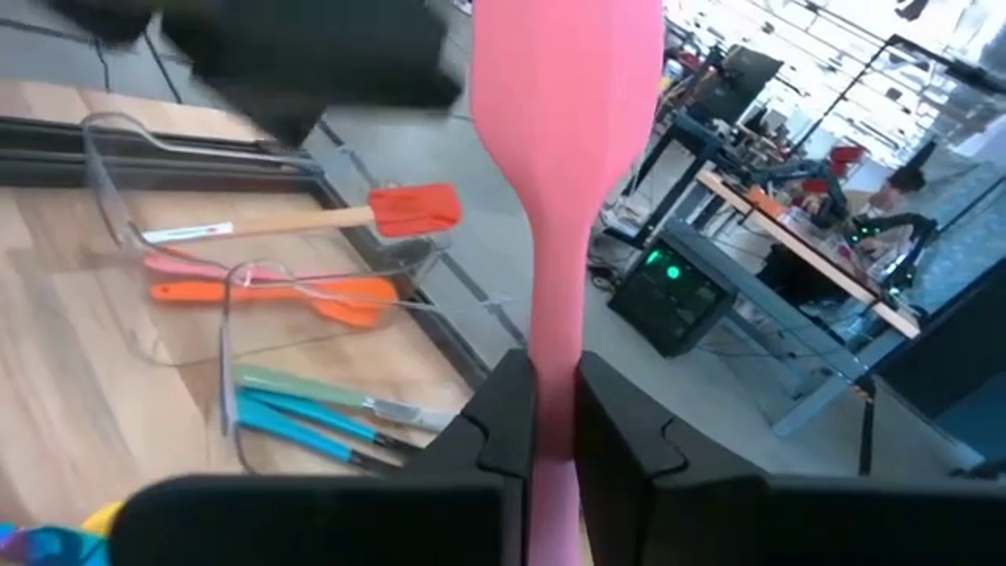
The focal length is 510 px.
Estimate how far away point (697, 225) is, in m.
3.050
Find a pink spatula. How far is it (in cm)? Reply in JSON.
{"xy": [563, 52], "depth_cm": 9.1}
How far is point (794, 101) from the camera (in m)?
3.677
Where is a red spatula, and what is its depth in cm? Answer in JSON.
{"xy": [411, 211], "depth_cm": 48.2}
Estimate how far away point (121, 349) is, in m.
0.348
